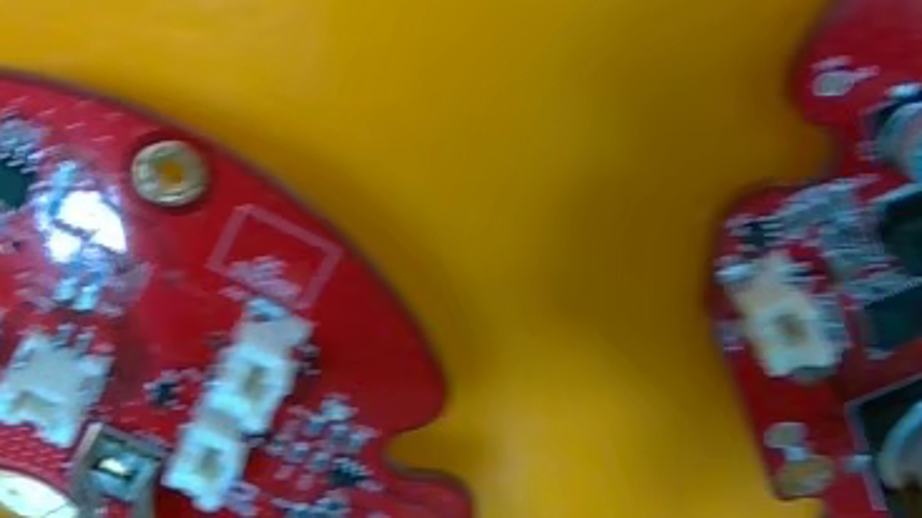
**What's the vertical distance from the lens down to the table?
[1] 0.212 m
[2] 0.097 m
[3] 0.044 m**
2

